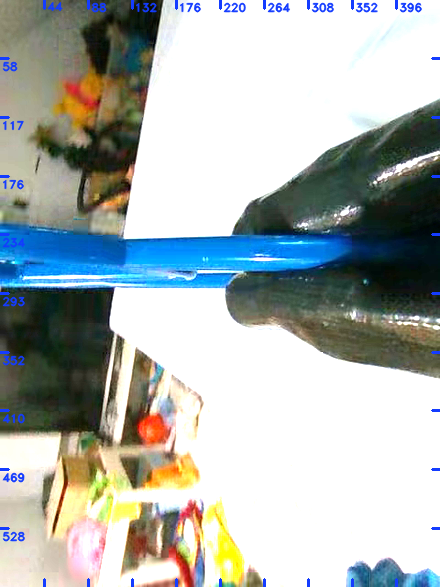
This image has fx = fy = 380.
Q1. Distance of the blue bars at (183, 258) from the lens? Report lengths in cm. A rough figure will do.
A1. Around 7 centimeters

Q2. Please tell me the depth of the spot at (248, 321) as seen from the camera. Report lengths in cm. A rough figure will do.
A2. Around 8 centimeters

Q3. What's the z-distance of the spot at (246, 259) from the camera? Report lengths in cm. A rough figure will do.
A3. Around 7 centimeters

